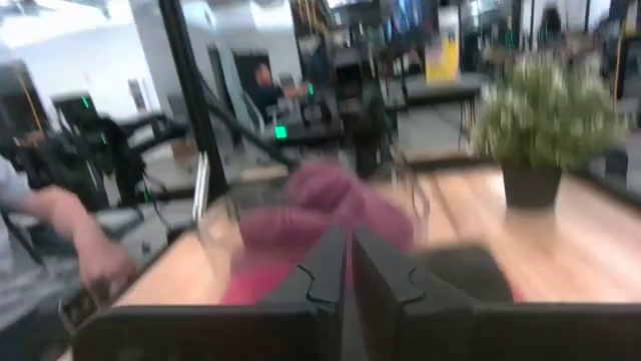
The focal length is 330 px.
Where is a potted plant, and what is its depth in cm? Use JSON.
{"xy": [548, 124], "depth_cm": 40.3}
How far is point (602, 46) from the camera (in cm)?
323.1
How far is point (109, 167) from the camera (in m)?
0.743
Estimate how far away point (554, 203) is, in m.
0.487
